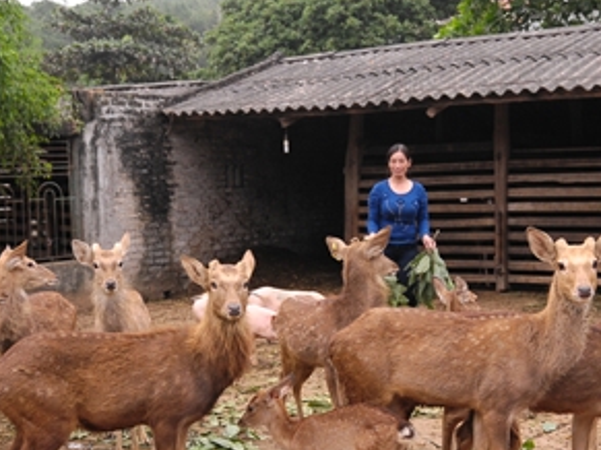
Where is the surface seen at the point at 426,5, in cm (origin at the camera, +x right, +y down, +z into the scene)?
(454, -789, 3551)

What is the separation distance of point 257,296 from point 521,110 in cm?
703

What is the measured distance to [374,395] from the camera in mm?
5714

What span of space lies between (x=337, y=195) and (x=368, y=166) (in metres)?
3.22

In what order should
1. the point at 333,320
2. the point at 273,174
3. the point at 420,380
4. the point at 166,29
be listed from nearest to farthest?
the point at 420,380 < the point at 333,320 < the point at 273,174 < the point at 166,29

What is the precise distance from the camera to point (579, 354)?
520 centimetres

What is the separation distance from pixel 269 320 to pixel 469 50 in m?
7.42

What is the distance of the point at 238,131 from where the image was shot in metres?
18.2

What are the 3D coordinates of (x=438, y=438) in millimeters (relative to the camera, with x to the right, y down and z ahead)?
(1075, 1661, 7603)

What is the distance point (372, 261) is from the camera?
7562 mm

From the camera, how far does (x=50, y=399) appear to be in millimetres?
5511

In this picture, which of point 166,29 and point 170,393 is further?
point 166,29

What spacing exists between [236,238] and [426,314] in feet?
41.1

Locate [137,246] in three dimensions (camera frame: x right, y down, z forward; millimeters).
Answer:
(-2599, 353, 16209)

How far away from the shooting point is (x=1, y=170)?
49.3ft

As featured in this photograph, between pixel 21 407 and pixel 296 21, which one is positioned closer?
pixel 21 407

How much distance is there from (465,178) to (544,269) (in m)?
1.93

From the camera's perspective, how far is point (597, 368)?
17.6 ft

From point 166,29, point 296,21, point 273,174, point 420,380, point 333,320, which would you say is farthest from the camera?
point 166,29

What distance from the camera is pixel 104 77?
41405mm

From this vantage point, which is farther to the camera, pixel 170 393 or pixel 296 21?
pixel 296 21

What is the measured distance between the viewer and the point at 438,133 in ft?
54.6

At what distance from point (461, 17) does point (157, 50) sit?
18464mm
